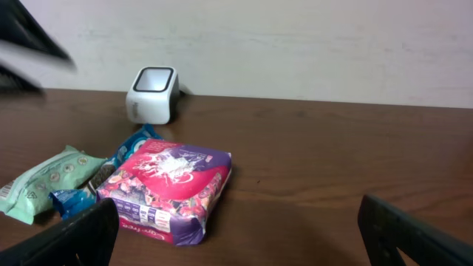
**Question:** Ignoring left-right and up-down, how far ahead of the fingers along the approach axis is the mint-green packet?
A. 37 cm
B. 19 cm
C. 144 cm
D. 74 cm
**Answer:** B

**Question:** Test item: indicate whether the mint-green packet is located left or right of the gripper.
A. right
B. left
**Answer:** B

